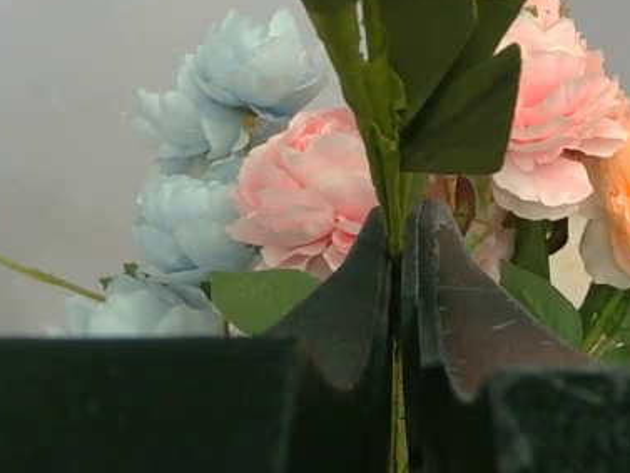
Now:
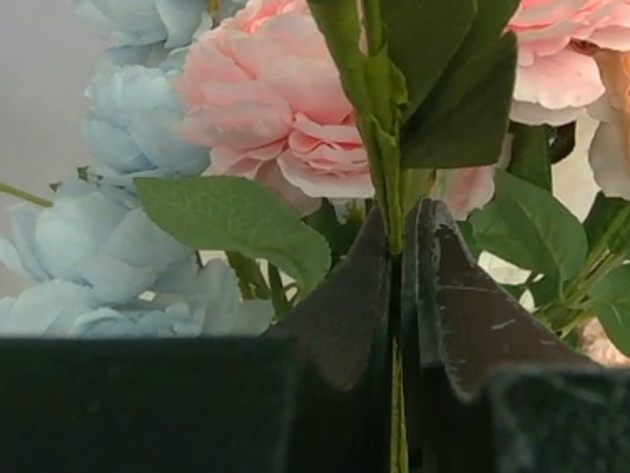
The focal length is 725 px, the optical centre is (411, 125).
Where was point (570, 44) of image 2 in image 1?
[563, 153]
